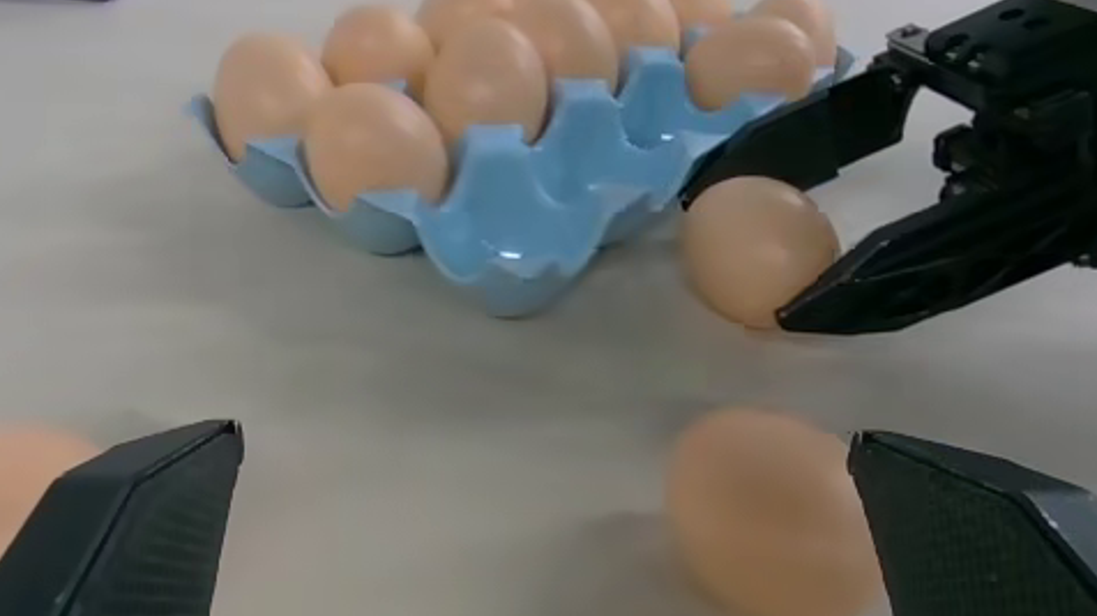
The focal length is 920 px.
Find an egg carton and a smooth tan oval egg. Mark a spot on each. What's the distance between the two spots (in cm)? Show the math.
Egg carton: at (524, 218), depth ≈ 25.7 cm
Smooth tan oval egg: at (372, 141), depth ≈ 24.8 cm
Difference in the image plane ≈ 4.6 cm
Depth difference = 25.7 - 24.8 = 0.9 cm
Distance = √(difference in the image plane² + depth difference²) = √(4.6² + 0.9²) = 4.7 cm
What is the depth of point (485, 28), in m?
0.286
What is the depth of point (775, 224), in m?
0.244
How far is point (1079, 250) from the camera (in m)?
0.225
